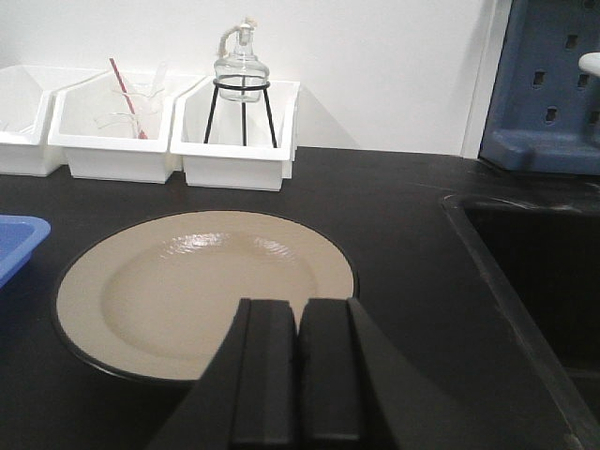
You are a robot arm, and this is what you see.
The estimated depth of the spirit lamp @ (243,66) from the camera is 63.5 cm.
From where the picture was taken, the sink @ (533,281) is about 60.6 cm away.
The sink @ (533,281) and the spirit lamp @ (243,66) are 47.8 cm apart.
From the lens, the black table @ (402,245) is about 52.0 cm away.
